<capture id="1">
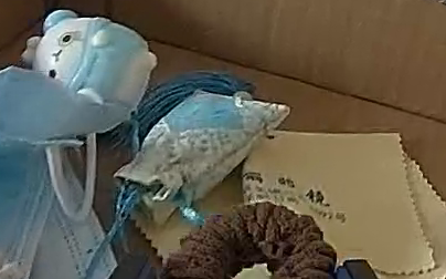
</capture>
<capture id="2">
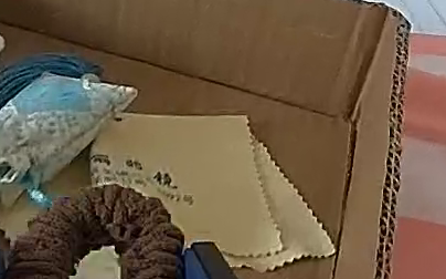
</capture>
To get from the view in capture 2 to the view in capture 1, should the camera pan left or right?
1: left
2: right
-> 1
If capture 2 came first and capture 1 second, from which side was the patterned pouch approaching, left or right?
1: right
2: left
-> 2
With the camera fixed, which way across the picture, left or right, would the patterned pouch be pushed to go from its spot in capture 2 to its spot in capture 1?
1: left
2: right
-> 2
